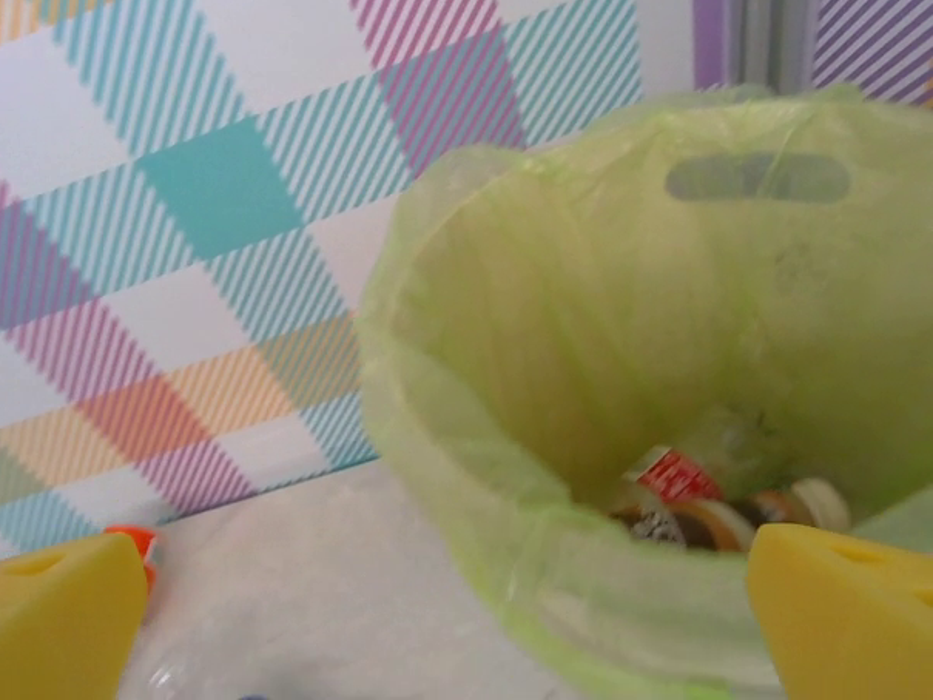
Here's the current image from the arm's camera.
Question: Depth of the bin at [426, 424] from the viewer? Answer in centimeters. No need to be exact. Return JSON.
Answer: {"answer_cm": 21}

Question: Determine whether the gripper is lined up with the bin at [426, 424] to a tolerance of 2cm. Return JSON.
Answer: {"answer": false}

